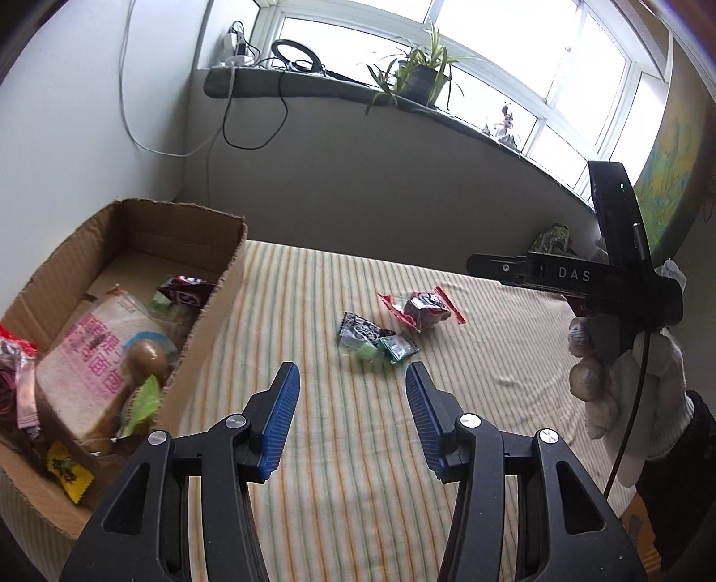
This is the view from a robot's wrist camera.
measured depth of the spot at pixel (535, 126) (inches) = 45
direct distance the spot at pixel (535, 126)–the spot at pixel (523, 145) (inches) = 6
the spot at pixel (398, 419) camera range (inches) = 8
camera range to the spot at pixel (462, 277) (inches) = 14
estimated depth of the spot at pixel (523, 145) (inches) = 50
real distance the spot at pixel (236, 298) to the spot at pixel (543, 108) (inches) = 73
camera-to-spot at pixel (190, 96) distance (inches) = 16
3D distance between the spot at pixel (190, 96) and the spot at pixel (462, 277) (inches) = 26
